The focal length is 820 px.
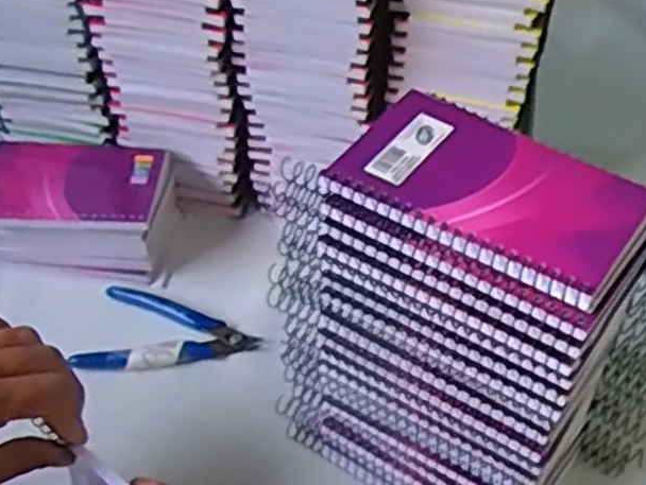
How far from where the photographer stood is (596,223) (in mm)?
345

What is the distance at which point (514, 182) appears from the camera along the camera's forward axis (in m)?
0.366

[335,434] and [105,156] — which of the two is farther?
[105,156]

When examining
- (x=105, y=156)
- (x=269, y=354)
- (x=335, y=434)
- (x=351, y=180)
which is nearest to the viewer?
(x=351, y=180)

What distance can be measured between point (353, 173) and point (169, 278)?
26.6 cm

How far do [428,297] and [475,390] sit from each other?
0.055m

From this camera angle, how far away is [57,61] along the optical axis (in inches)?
22.60

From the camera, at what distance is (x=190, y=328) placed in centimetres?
56.3

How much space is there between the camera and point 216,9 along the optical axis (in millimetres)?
521

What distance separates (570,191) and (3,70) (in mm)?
420

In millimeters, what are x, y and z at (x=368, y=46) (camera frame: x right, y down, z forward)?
(28, -123, 520)

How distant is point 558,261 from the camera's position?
1.085 ft

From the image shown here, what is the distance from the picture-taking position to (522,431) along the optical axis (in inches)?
15.03

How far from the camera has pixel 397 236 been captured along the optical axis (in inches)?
14.09

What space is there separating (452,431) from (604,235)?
13.3 cm

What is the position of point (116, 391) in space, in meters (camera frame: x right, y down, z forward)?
(-0.137, 0.099, 0.547)

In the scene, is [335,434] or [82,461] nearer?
[82,461]

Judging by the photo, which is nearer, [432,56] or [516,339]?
[516,339]

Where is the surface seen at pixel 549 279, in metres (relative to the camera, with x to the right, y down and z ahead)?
(0.090, 0.015, 0.323)

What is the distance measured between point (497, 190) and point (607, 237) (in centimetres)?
5.2

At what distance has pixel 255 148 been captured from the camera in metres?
0.601

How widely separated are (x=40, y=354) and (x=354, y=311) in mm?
154

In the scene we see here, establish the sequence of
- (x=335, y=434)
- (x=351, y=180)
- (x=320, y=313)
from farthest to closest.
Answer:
(x=335, y=434) > (x=320, y=313) > (x=351, y=180)
